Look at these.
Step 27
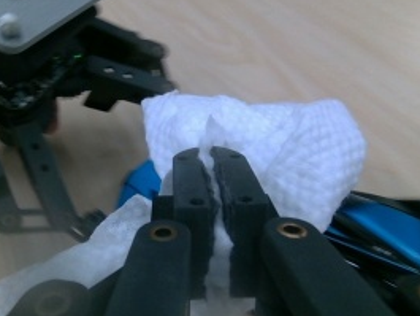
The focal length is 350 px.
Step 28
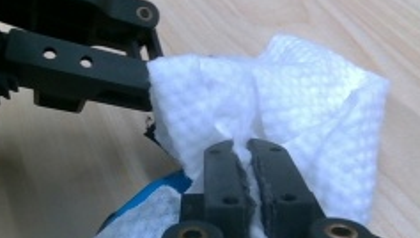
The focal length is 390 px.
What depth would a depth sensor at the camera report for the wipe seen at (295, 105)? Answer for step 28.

115 millimeters, roughly.

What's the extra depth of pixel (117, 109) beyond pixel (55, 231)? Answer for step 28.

34 millimeters farther.

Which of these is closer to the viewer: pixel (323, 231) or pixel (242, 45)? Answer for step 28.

pixel (323, 231)

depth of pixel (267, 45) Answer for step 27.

Roughly 270 millimeters from the viewpoint.

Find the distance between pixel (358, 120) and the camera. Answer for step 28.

Depth: 119 millimeters.

